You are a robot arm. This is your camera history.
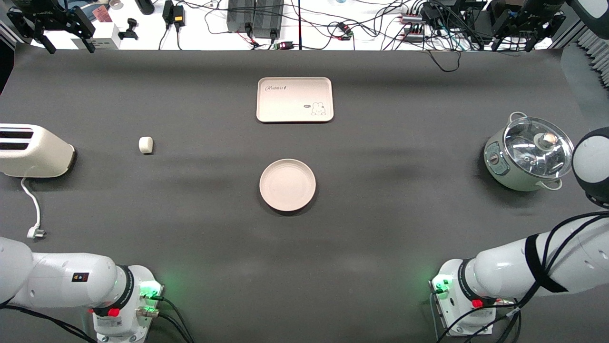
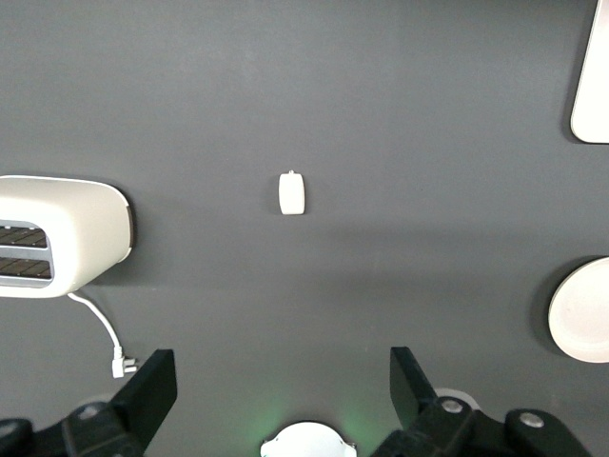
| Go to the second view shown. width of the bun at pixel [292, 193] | 4.1 cm |
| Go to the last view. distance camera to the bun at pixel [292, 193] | 56.5 cm |
